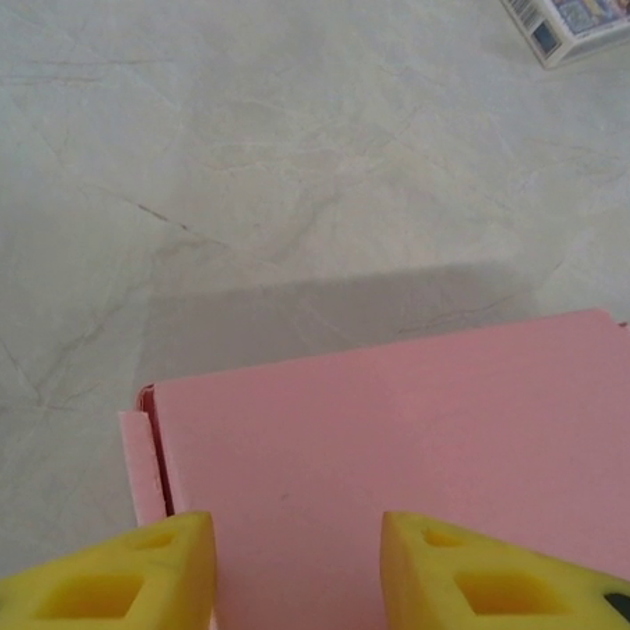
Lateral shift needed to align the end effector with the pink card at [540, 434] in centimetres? 6.2 to the right
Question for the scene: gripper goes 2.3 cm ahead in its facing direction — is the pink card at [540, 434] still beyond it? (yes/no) Yes
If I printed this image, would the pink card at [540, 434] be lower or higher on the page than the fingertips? Higher
